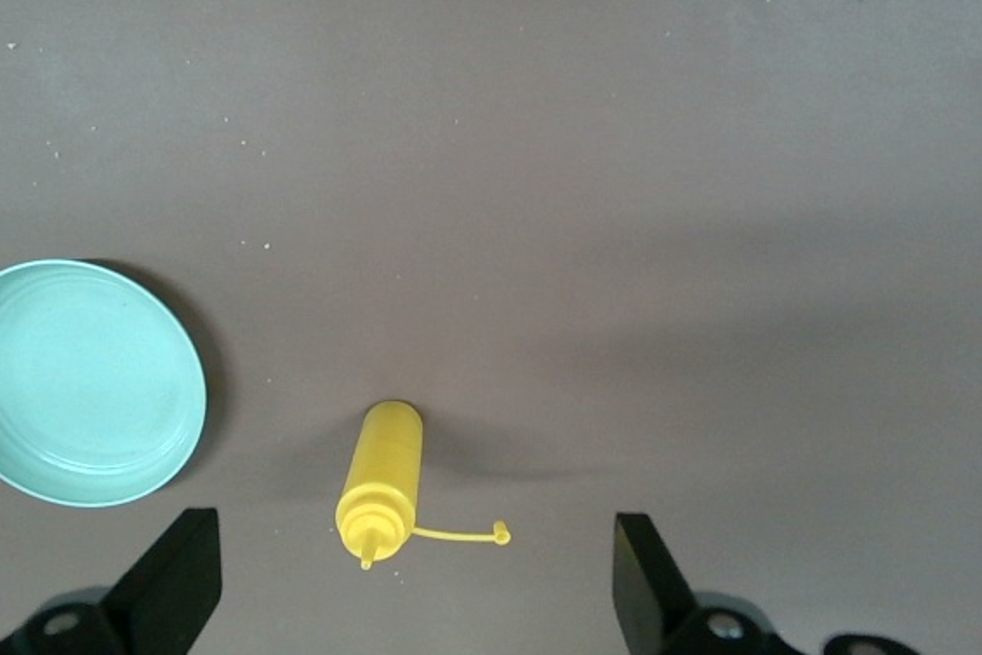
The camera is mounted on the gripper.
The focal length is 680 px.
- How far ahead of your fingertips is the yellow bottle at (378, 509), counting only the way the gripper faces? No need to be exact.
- Close to 8 inches.
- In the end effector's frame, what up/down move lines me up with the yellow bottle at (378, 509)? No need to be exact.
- It's 4 inches down in the gripper's frame.
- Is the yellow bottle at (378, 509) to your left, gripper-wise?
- Yes
